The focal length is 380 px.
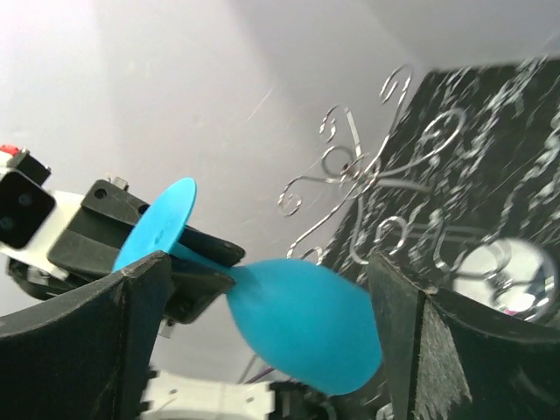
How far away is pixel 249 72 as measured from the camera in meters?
0.79

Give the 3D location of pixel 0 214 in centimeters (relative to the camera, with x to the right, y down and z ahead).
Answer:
(-17.1, 0.3, 23.4)

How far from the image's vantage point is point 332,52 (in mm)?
847

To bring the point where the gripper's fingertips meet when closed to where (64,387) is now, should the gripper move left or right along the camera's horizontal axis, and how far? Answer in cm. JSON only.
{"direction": "left", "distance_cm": 3.8}

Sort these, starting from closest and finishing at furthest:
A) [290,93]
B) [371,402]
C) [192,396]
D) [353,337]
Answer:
[353,337] → [192,396] → [371,402] → [290,93]

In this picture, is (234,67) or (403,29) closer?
(234,67)

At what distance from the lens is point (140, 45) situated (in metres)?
0.71

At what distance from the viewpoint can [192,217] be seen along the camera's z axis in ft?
2.69

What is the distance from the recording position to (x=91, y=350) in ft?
0.28

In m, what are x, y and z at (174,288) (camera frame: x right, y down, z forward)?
(-0.064, 0.048, 0.232)

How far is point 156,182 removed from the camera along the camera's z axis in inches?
30.52

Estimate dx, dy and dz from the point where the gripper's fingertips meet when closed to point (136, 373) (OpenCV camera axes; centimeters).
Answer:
(-3.7, 2.9, -3.8)

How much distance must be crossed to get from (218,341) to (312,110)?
0.58 m

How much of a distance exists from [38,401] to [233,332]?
2.919 ft

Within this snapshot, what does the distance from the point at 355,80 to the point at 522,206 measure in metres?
0.47

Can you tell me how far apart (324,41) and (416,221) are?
17.28 inches

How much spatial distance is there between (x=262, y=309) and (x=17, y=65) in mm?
682

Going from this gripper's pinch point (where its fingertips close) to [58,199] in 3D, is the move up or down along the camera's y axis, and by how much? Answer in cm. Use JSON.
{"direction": "up", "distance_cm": 2.7}

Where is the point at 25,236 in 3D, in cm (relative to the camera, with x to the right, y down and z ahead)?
(-16.5, 1.7, 24.7)

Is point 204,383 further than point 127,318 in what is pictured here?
Yes

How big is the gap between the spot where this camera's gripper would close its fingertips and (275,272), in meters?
0.08

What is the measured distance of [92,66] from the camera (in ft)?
2.26

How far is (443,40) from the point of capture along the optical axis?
2.679 feet

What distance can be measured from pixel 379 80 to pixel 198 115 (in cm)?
44.2

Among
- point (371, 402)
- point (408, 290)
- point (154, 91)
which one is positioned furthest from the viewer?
point (154, 91)

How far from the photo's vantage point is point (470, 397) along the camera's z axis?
6.6 centimetres
